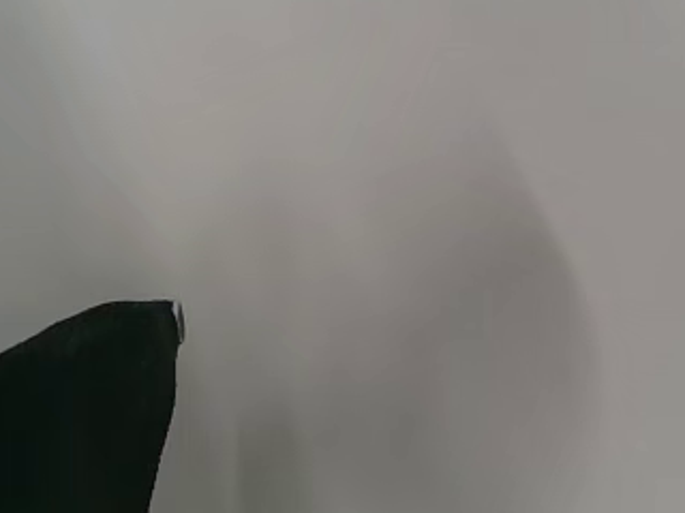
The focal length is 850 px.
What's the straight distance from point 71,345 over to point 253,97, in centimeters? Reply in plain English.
Straight line: 6.5 cm.
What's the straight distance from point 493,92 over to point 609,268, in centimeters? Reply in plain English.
Straight line: 3.7 cm.
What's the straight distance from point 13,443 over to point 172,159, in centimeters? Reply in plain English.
Straight line: 6.8 cm.
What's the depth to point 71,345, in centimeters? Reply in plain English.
It's about 8.2 cm away.
